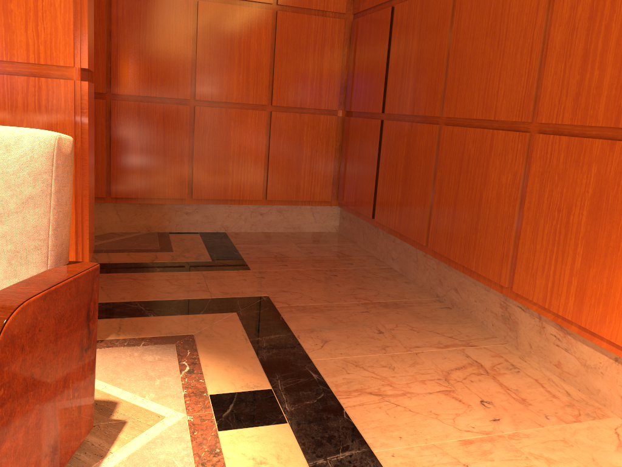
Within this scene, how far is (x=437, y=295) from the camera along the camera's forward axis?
10.9 ft

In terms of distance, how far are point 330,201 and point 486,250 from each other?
221 centimetres

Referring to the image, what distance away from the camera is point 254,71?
438 cm

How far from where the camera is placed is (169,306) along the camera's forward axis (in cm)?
287

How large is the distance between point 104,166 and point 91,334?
281 cm

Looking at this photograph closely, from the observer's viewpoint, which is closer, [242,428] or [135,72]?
[242,428]

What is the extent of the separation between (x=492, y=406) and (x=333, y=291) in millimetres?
1357

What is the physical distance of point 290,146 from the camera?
4.60 metres

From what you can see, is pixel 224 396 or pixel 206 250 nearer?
pixel 224 396

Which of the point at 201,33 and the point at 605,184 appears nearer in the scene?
the point at 605,184

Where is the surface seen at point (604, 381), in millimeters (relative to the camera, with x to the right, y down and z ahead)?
(1167, 674, 2142)

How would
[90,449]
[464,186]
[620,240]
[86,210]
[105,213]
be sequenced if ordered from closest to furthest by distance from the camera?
1. [90,449]
2. [620,240]
3. [86,210]
4. [464,186]
5. [105,213]

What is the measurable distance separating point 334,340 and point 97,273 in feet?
4.24

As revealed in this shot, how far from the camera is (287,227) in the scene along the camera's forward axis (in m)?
4.79

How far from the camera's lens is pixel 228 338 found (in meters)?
2.52

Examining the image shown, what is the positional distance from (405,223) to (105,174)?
235cm

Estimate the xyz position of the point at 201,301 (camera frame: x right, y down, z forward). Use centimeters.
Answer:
(-60, 49, 297)

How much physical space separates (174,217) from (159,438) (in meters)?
2.88

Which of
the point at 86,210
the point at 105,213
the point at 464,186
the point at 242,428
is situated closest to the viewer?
the point at 242,428

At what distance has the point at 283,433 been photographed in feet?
5.95

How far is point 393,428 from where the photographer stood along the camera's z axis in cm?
189

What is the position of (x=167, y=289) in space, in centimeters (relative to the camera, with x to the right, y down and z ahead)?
(-83, 45, 312)

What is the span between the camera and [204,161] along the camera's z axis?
173 inches
